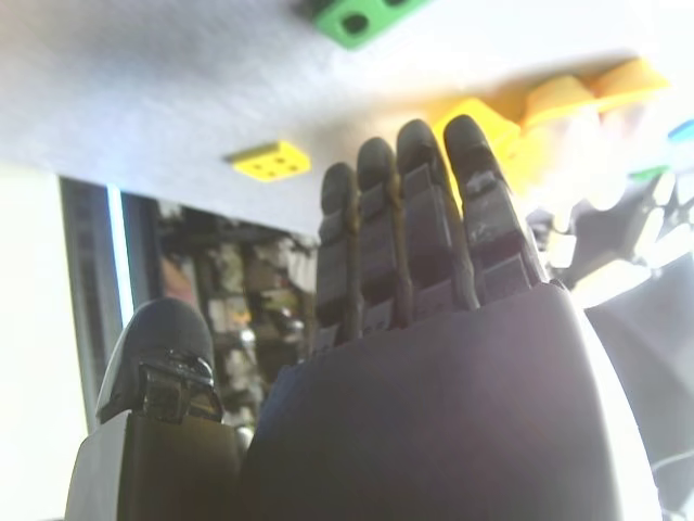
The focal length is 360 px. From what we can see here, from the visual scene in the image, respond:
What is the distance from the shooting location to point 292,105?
19.2 centimetres

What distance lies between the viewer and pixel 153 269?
1.580 ft

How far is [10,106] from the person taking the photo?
0.150 metres

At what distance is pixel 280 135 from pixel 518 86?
0.148m

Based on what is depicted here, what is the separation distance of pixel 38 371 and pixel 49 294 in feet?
0.243

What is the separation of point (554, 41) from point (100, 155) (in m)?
0.255

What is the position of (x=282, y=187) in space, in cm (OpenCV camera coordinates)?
(-7.3, -7.4, 29.4)

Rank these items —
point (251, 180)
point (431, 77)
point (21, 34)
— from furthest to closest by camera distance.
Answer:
point (251, 180) > point (431, 77) > point (21, 34)

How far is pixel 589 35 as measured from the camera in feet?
0.595

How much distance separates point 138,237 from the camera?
18.24 inches

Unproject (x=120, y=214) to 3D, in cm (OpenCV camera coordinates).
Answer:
(-30.9, -7.8, 44.0)

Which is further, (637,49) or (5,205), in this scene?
(5,205)

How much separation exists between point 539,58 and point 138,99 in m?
0.205

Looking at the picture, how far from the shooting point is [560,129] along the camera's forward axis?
0.210 metres

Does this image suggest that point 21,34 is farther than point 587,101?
No

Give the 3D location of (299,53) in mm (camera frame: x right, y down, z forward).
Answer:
(-31, -98, 156)

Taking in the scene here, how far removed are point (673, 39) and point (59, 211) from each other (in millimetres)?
523

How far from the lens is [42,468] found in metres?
0.323

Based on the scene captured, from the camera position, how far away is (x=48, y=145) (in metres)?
0.183

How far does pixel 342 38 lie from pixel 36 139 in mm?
163

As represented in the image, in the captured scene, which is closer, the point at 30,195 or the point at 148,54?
the point at 148,54

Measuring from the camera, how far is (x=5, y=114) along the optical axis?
15.4cm

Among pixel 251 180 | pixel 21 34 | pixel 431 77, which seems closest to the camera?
pixel 21 34
